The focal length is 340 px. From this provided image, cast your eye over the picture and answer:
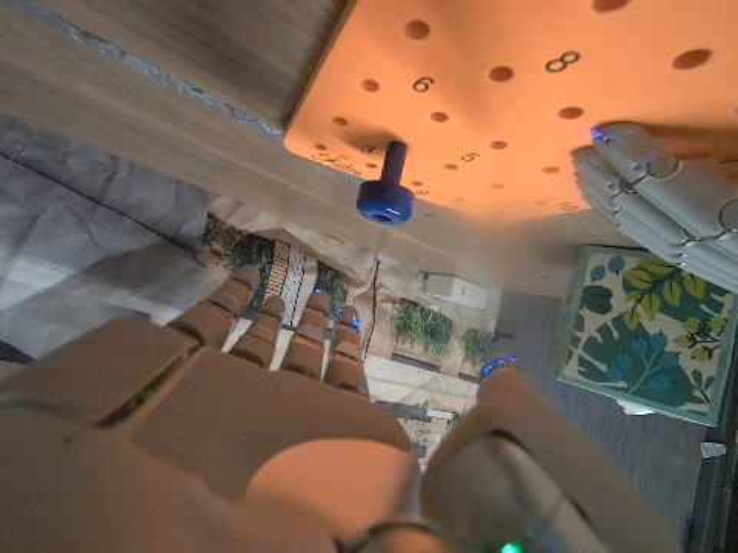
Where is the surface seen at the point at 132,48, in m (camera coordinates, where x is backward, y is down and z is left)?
(-0.182, -0.119, 0.133)

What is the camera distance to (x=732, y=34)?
122 millimetres

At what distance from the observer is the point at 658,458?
5.089ft

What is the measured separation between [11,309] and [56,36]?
0.33 meters

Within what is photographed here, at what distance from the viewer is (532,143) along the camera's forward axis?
7.65 inches

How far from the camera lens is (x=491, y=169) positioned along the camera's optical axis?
23.0 cm

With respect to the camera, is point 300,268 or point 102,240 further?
point 300,268

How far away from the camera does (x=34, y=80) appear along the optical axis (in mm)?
237

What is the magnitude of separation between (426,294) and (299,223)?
1.229ft

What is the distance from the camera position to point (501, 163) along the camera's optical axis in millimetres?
221

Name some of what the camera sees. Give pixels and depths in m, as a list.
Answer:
- board (520, 85): 0.154 m
- blue peg (385, 188): 0.202 m

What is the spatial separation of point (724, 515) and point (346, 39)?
84.03 inches

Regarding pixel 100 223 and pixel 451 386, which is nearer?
pixel 100 223

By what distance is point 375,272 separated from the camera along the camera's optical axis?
0.70 meters

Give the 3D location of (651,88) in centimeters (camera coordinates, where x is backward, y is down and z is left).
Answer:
(-14.6, -6.5, -10.4)

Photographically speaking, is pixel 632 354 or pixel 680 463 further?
pixel 680 463

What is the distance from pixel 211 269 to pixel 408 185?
319 millimetres

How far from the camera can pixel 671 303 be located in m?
0.34
